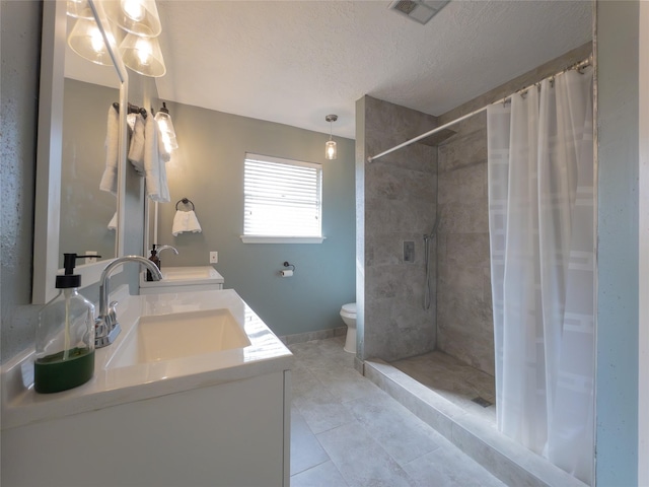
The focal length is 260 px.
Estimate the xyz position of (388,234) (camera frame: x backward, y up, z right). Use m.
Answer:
(-2.31, 0.08, 0.57)

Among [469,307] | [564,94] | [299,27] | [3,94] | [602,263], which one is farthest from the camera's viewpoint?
[469,307]

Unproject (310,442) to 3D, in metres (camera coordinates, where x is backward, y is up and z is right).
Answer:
(-1.46, -1.12, -0.08)

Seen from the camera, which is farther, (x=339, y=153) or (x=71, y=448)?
(x=339, y=153)

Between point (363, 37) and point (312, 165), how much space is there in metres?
1.39

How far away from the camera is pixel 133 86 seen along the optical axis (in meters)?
1.32

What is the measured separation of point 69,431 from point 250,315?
21.9 inches

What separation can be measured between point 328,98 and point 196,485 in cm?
250

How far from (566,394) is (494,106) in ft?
4.78

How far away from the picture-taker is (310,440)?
1477 mm

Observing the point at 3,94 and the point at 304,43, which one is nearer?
the point at 3,94

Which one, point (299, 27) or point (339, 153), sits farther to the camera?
point (339, 153)

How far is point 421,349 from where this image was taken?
8.13 feet

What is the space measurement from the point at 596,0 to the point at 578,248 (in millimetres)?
889

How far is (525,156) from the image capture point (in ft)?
4.34

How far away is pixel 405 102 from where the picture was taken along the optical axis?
2.36 meters

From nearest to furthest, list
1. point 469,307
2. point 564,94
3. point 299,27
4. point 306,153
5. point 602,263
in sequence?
1. point 602,263
2. point 564,94
3. point 299,27
4. point 469,307
5. point 306,153

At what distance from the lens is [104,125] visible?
93 centimetres

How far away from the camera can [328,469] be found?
130 centimetres

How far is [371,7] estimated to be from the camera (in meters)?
1.41

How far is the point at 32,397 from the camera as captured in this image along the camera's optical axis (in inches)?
18.2

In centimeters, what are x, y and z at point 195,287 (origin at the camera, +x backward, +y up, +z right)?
(-171, -29, -85)

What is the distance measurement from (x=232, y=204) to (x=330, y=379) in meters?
1.81
